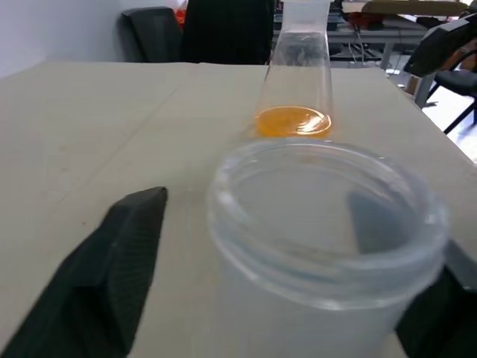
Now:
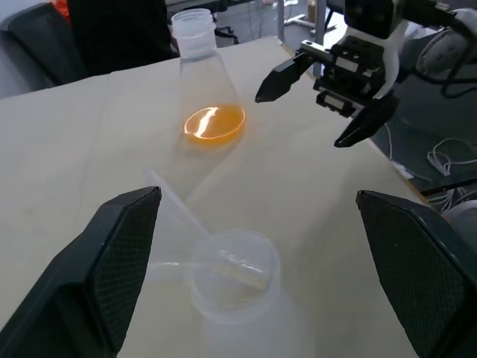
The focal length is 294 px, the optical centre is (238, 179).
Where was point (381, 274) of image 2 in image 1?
on the gripper
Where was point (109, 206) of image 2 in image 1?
on the gripper
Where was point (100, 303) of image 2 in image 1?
on the gripper
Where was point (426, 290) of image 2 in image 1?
on the gripper
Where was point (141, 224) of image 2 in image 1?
on the gripper
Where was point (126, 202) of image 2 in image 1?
on the gripper
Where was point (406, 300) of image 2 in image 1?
on the gripper
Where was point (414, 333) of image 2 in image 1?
on the gripper
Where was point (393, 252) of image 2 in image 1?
on the gripper
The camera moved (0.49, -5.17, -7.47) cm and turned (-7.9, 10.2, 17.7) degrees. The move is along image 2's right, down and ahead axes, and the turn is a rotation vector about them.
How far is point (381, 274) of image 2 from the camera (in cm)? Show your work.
Same point in image 1: it moves with the camera, so can't triangulate
Estimated depth ≈ 8.5 cm
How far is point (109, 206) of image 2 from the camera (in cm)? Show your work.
Same point in image 1: it moves with the camera, so can't triangulate
Estimated depth ≈ 7.5 cm
